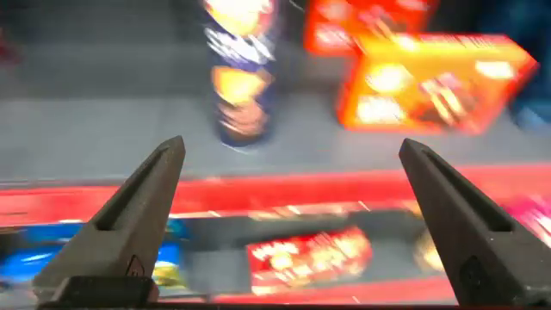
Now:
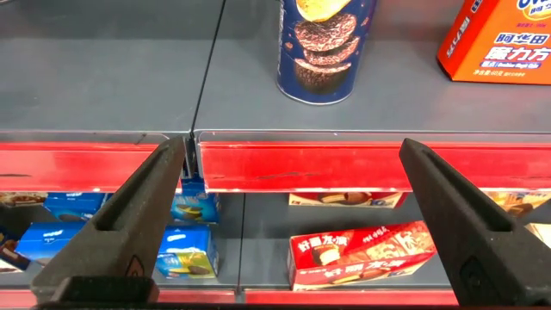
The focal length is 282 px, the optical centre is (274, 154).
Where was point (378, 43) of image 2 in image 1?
[298, 96]
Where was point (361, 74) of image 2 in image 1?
[281, 123]
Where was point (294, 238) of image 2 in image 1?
[248, 246]
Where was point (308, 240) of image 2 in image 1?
[261, 247]
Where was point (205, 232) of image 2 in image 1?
[175, 248]
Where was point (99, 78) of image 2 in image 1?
[82, 135]
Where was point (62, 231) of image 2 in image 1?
[42, 254]
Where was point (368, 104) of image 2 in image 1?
[283, 148]
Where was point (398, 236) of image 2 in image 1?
[336, 240]
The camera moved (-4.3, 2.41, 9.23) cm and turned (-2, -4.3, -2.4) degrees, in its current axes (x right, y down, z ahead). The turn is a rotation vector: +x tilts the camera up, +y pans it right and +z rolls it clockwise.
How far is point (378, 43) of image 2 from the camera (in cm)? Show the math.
Match in image 1: (298, 96)
Lens distortion: small
With the camera's turn undone = (298, 96) rotated by (2, 4.3, 2.4) degrees = (322, 87)
Disparity in x = 322 - 378 = -56 px
Pixels from centre = 322 - 274 = 48 px
Depth = (focal length * move right - pixels from centre * move ahead) / disparity = (282 * (-4.3) - 48 * 9.23) / (-56) = (-1212.6 - 443.04) / (-56) = -1655.64 / (-56) = 29.6 cm
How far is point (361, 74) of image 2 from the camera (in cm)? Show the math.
Match in image 1: (281, 123)
Lens distortion: small
With the camera's turn undone = (281, 123) rotated by (2, 4.3, 2.4) degrees = (304, 114)
Disparity in x = 304 - 361 = -57 px
Pixels from centre = 304 - 274 = 30 px
Depth = (focal length * move right - pixels from centre * move ahead) / disparity = (282 * (-4.3) - 30 * 9.23) / (-57) = (-1212.6 - 276.9) / (-57) = -1489.5 / (-57) = 26.1 cm
